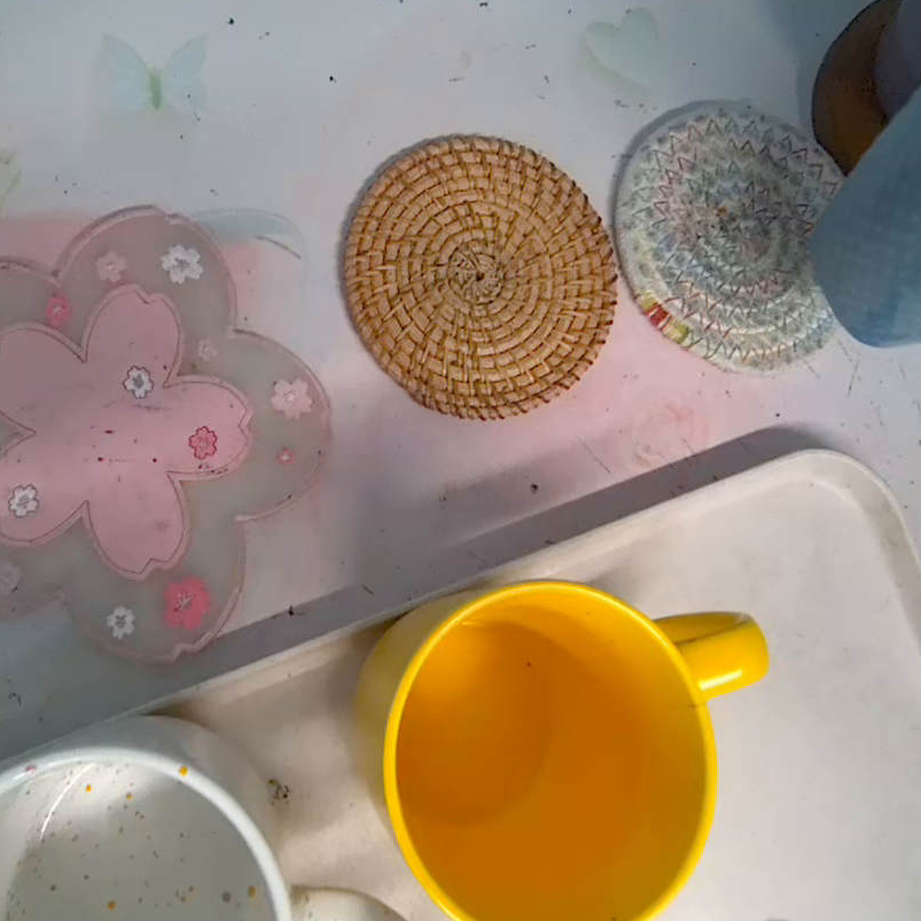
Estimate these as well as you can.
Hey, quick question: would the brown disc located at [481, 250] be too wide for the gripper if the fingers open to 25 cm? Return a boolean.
false
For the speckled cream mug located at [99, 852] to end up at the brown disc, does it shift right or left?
right
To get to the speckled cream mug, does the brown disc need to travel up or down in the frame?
down
